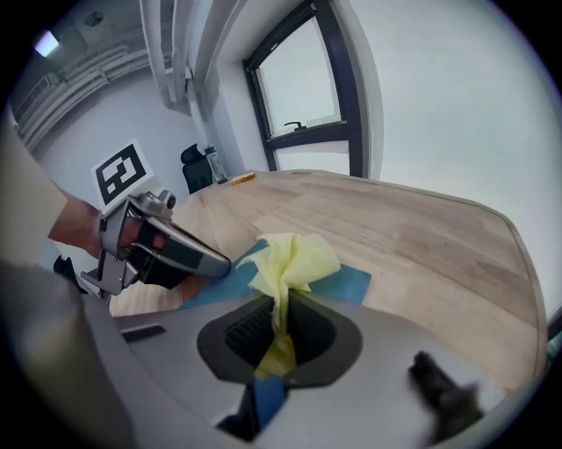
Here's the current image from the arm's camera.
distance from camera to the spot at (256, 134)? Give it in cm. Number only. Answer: 112.4
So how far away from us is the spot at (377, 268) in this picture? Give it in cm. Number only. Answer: 12.0
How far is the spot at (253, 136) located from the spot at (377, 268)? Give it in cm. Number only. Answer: 138.9
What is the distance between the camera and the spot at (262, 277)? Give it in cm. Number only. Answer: 9.7
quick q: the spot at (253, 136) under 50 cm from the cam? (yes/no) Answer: No
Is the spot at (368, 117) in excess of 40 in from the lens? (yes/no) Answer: No
